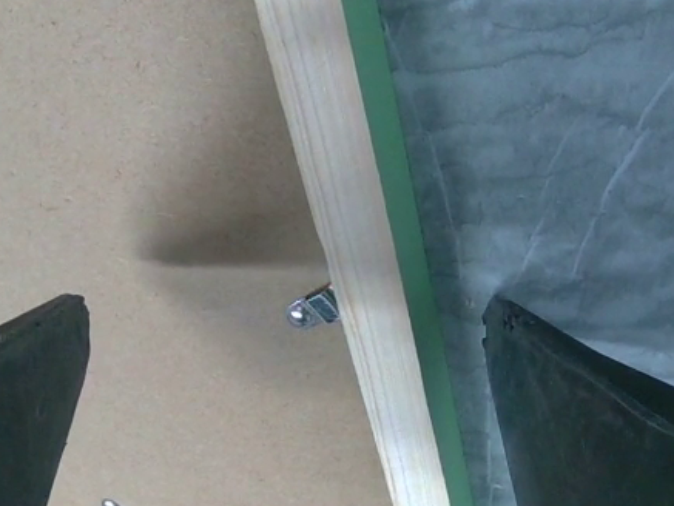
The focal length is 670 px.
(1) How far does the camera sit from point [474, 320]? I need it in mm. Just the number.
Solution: 157
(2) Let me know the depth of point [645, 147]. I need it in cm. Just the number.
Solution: 12.4
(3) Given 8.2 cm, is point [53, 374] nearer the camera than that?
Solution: no
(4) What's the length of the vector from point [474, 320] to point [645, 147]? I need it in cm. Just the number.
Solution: 5.4
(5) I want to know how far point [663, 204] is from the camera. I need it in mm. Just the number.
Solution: 129
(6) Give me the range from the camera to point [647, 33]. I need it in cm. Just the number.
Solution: 11.3
